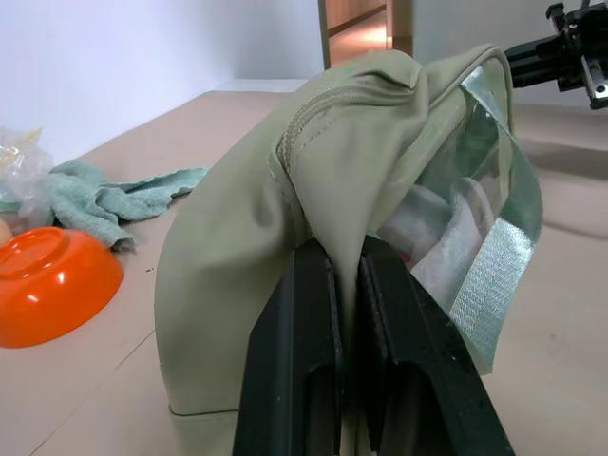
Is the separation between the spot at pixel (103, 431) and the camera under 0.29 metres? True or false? True
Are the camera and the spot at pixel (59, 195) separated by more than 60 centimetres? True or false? False
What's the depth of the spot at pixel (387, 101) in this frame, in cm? 11.6 centimetres
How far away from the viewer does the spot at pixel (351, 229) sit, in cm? 8.0 centimetres
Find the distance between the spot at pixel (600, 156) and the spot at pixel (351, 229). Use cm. 39.0 centimetres
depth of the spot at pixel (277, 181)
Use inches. 3.9 inches
